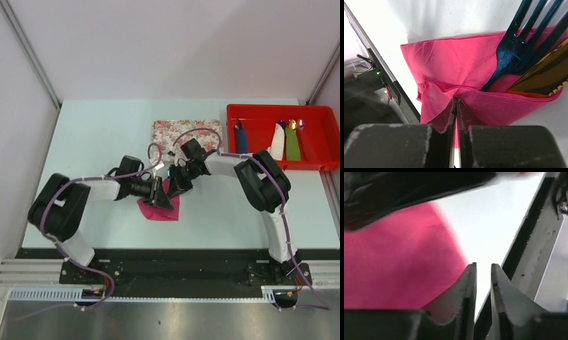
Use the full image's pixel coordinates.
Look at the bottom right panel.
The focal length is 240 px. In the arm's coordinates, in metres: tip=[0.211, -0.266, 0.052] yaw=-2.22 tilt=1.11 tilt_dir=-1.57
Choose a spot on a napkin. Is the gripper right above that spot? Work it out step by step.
Napkin: pixel (368, 257)
Spot straight below the gripper: (434, 257)
Error right in the image ~ -0.045 m
Error up in the image ~ 0.013 m
Image right, in the arm's axes = (cos(yaw), sin(yaw)) = (cos(-2.22), sin(-2.22)) = (-0.605, -0.797)
Image up, in the arm's axes = (-sin(yaw), cos(yaw)) = (0.797, -0.605)
Move = error right * image right + error up * image up = -0.045 * (-0.605, -0.797) + 0.013 * (0.797, -0.605) = (0.038, 0.028) m
New position = tip + move = (0.211, -0.266) + (0.038, 0.028) = (0.249, -0.238) m
Length of the move = sqrt(0.038**2 + 0.028**2) = 0.047 m
Lined up (within 0.02 m)? 0.047 >= 0.02, so no
